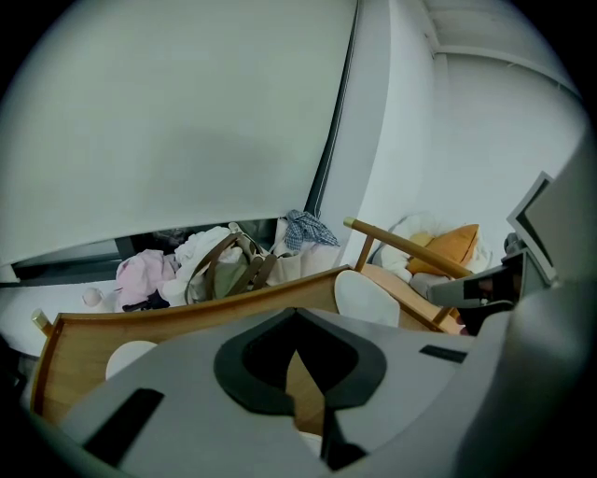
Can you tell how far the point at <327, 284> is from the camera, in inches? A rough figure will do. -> 12
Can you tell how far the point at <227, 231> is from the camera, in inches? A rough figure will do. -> 19
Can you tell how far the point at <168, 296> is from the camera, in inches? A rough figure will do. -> 13
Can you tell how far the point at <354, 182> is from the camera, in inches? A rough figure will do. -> 23
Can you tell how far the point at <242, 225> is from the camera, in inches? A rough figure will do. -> 33
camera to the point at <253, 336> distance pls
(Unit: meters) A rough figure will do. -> 0.06
